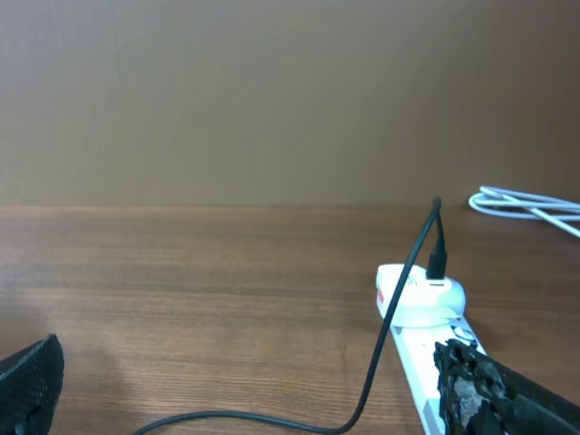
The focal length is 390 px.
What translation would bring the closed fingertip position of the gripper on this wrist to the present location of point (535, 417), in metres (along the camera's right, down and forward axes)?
(0.050, -0.002, -0.026)

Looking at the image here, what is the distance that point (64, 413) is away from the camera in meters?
0.283

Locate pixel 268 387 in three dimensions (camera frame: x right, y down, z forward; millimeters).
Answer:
(-18, 137, 316)

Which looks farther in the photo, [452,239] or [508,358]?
[452,239]

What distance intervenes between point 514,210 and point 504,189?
39mm

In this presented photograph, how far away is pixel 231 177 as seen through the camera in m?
0.626

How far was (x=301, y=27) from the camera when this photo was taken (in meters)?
0.534

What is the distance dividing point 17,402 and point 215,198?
0.578m

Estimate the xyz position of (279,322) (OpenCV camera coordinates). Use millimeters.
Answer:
(-11, 103, 388)

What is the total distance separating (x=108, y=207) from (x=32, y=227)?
4.62 inches

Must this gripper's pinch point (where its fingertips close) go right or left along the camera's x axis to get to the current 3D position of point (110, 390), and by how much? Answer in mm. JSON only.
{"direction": "left", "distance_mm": 136}

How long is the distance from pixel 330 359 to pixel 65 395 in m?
0.221

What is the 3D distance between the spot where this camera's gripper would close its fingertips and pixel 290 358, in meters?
0.267

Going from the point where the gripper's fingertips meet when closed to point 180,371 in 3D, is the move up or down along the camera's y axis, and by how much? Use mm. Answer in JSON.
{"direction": "down", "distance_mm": 97}

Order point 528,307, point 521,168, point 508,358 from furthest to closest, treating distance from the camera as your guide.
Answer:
1. point 521,168
2. point 528,307
3. point 508,358

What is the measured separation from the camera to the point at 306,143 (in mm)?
607

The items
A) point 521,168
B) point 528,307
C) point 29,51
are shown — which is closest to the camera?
point 528,307

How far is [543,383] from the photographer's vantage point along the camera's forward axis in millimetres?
336

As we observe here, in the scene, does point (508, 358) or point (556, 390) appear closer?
point (556, 390)

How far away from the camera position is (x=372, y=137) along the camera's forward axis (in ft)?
1.994

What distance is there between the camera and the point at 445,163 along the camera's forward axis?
24.88 inches

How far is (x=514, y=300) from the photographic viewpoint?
1.434 feet

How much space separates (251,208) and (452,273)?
1.006 feet

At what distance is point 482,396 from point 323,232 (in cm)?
48.4

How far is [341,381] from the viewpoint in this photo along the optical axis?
0.327 meters

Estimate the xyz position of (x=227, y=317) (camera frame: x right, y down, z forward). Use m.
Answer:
(-0.063, 0.101, 0.392)
